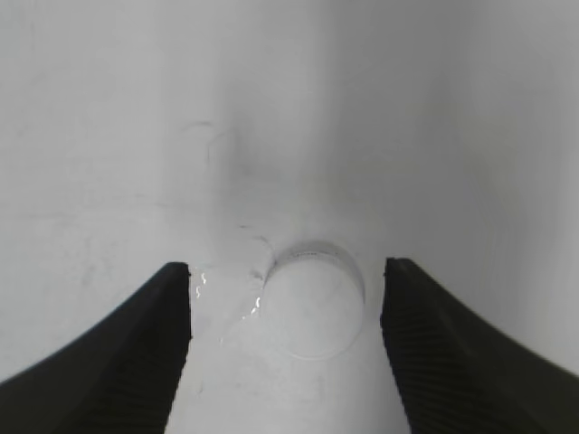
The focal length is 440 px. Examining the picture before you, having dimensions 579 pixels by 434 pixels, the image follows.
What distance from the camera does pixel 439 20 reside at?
0.153 metres

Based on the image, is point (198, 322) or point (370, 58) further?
point (198, 322)

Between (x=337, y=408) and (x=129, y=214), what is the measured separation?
11.2 centimetres

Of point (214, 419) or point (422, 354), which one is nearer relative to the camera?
point (422, 354)

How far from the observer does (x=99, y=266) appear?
18.1cm

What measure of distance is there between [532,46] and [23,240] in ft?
0.674

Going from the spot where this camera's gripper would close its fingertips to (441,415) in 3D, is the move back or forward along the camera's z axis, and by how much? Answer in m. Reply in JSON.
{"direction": "back", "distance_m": 0.038}

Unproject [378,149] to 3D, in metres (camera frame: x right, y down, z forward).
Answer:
(0.032, -0.019, 0.161)

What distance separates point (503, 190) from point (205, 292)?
0.386 ft

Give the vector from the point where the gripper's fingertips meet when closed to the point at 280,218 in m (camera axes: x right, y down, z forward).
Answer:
(-0.003, -0.019, 0.048)

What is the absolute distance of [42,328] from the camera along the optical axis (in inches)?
7.39

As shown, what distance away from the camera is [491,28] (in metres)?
0.151

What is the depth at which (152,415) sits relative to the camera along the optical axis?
92 millimetres

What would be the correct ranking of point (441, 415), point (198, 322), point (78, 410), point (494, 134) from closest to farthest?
point (78, 410) < point (441, 415) < point (494, 134) < point (198, 322)

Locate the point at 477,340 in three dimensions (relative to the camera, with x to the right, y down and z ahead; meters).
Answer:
(0.033, 0.025, 0.080)

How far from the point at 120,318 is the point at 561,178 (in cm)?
14.7

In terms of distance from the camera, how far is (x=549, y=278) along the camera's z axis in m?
0.160

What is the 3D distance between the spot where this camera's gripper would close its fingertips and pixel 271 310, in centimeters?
5.2

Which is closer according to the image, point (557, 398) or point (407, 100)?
point (557, 398)

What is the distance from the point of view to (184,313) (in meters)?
0.114

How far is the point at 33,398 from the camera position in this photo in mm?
63

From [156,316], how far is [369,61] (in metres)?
0.112

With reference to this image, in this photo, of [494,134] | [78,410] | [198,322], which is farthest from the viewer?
[198,322]

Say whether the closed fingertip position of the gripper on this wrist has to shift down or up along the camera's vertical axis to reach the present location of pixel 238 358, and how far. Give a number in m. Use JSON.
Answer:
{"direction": "down", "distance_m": 0.038}

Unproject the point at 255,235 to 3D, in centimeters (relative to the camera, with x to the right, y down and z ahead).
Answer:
(-1.4, 1.4, 17.1)

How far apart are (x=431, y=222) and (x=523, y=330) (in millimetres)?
52

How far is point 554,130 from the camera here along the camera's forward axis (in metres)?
0.153
